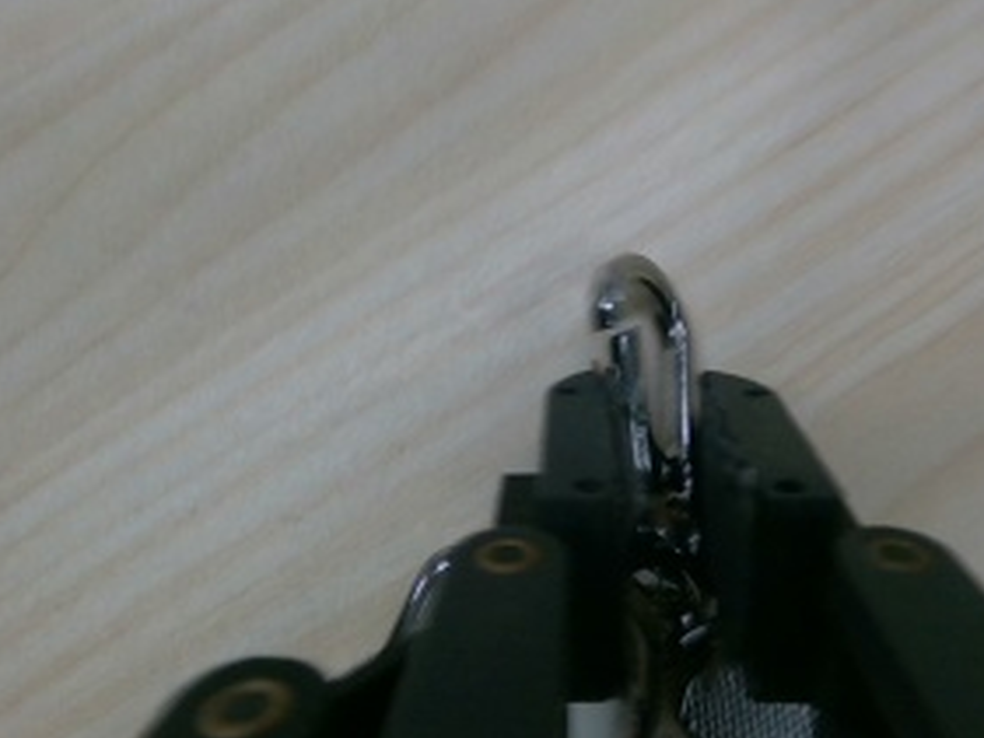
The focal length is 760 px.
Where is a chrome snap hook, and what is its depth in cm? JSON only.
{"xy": [639, 302], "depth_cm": 11.1}
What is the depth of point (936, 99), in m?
0.12
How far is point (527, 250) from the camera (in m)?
0.12
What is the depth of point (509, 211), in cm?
12.0
